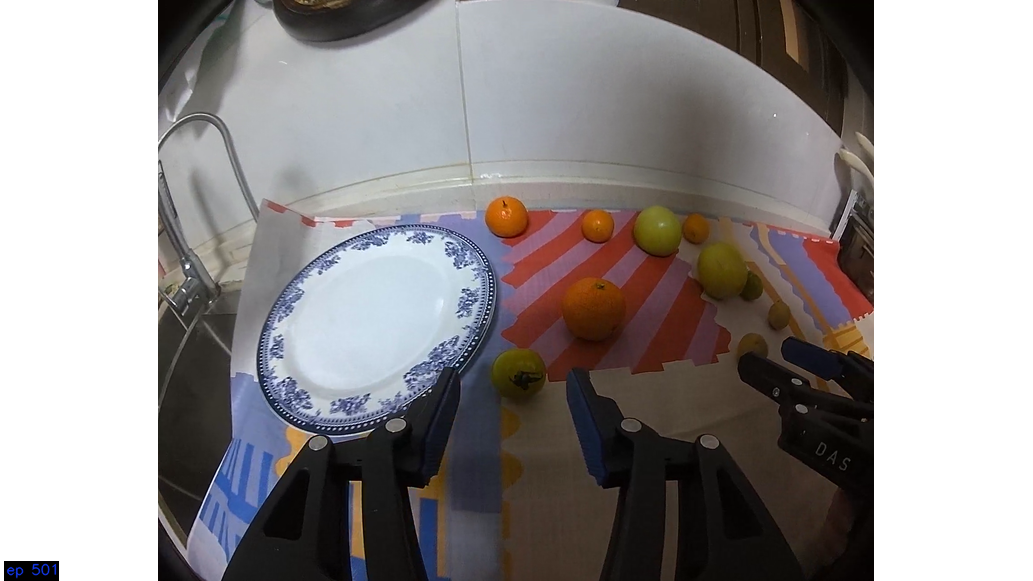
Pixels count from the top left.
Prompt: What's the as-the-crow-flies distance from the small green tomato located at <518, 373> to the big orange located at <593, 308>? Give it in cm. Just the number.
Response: 6.1

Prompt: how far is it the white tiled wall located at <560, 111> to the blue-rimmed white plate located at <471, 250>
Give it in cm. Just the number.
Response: 16.6

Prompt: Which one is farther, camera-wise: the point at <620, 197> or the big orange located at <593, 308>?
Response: point at <620, 197>

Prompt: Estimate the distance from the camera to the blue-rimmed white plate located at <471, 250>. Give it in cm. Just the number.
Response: 23.3

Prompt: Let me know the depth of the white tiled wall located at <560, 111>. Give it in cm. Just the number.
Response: 22.1

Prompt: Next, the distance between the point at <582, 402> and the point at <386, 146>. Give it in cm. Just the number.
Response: 29.8

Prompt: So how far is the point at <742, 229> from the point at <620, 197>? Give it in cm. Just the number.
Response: 19.9

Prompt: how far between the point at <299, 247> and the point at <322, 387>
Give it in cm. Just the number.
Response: 18.4

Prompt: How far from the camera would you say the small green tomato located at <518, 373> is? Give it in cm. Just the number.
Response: 13.8

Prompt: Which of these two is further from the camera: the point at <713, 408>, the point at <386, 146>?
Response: point at <386, 146>

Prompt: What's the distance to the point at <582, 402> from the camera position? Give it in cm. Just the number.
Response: 9.0

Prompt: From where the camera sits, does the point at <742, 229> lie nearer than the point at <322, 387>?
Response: No

